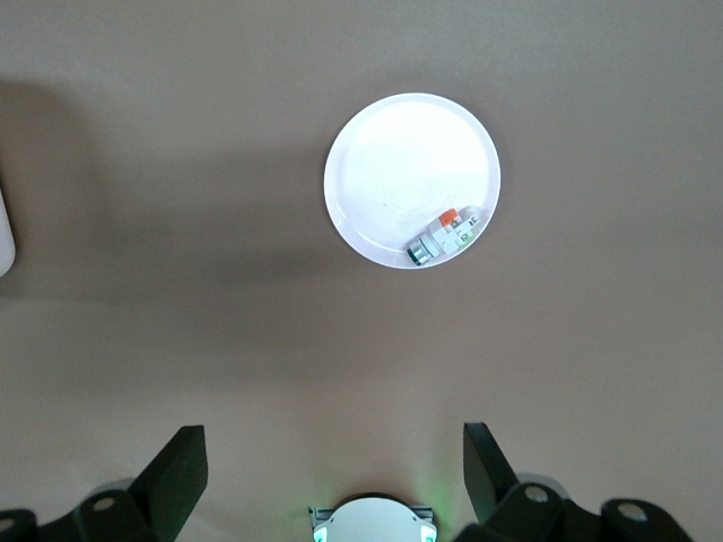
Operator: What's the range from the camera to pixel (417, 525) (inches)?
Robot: 25.4in
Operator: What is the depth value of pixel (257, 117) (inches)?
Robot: 17.9in
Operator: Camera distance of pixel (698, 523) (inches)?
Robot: 25.9in
